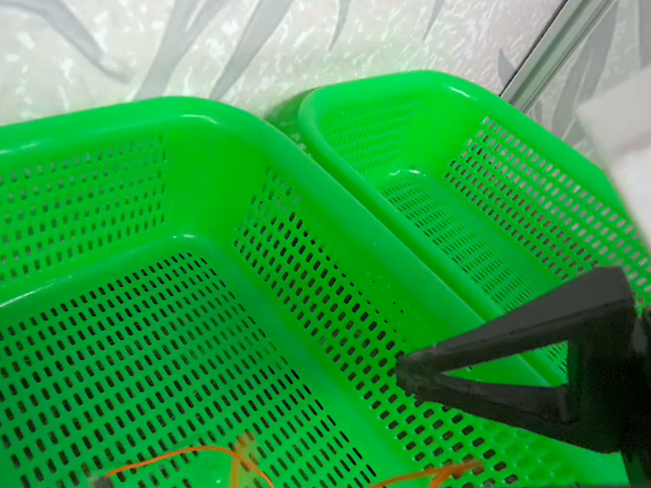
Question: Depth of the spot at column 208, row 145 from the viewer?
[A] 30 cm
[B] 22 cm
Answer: [A]

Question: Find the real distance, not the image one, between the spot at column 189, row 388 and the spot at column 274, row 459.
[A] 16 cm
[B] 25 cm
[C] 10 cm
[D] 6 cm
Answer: [D]

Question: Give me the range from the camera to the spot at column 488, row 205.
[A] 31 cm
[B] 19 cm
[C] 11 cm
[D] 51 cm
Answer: [D]

